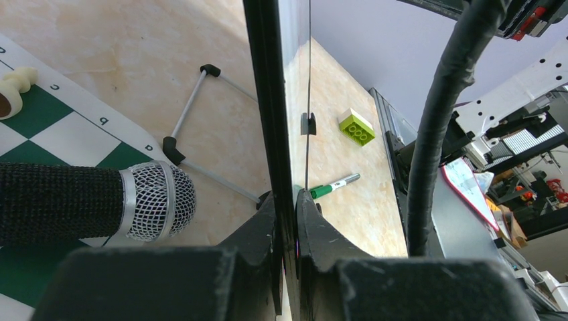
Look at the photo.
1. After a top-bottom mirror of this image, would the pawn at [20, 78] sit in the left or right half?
left
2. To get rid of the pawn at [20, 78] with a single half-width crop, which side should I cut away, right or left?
left
